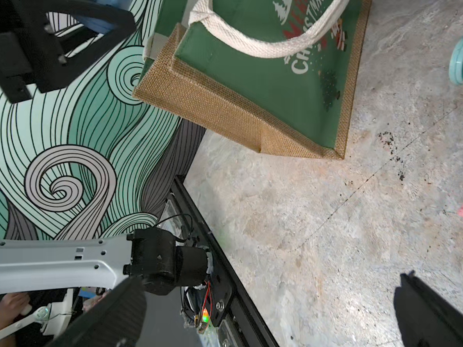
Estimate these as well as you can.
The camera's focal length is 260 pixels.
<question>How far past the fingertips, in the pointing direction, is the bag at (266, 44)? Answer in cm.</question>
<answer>16.8</answer>
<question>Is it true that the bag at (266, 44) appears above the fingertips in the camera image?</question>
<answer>yes</answer>
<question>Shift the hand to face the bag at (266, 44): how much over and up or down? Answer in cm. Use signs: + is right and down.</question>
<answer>0.1, -5.7</answer>
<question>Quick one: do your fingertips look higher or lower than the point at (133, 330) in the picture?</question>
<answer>higher</answer>
